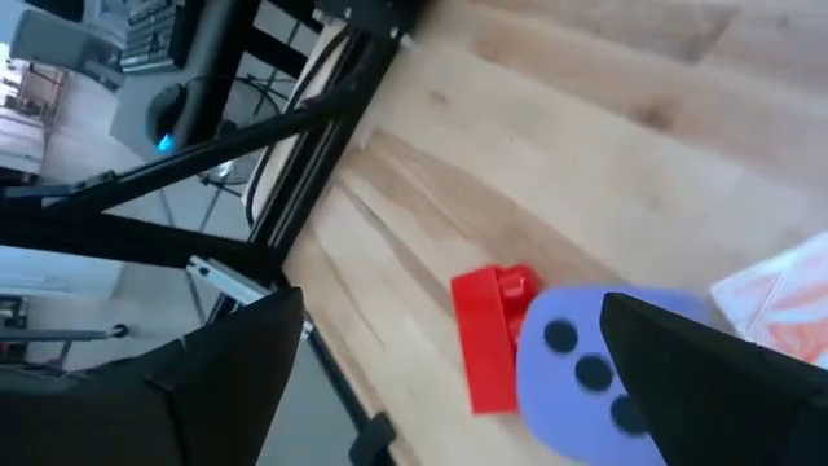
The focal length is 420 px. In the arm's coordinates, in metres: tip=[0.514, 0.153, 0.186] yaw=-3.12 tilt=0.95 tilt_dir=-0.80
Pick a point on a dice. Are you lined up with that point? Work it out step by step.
Dice: at (589, 376)
Where the gripper would land, going straight down: (662, 334)
Offset right in the picture ≈ -0.012 m
Offset up in the picture ≈ -0.021 m
Picture right, in the arm's axes = (cos(yaw), sin(yaw)) = (cos(-3.12), sin(-3.12)) = (-1.000, -0.022)
Picture up, in the arm's axes = (-sin(yaw), cos(yaw)) = (0.022, -1.000)
Move = offset right × picture right + offset up × picture up = -0.012 × (-1.000, -0.022) + (-0.021) × (0.022, -1.000) = (0.012, 0.021) m
New position = tip + move = (0.514, 0.153) + (0.012, 0.021) = (0.526, 0.174) m
Distance to move = √(0.012² + 0.021²) = 0.024 m
Lined up (within 0.02 m)? 0.024 ≥ 0.02, so no
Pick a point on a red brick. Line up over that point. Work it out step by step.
Red brick: at (492, 334)
Where the gripper would land, going straight down: (662, 334)
Offset right in the picture ≈ -0.093 m
Offset up in the picture ≈ 0.002 m
Picture right, in the arm's axes = (cos(yaw), sin(yaw)) = (cos(-3.12), sin(-3.12)) = (-1.000, -0.022)
Picture up, in the arm's axes = (-sin(yaw), cos(yaw)) = (0.022, -1.000)
Move = offset right × picture right + offset up × picture up = -0.093 × (-1.000, -0.022) + 0.002 × (0.022, -1.000) = (0.093, 0.000) m
New position = tip + move = (0.514, 0.153) + (0.093, 0.000) = (0.607, 0.153) m
Distance to move = √(0.093² + 0.000²) = 0.093 m
Lined up before the move (within 0.02 m)? 0.093 ≥ 0.02, so no
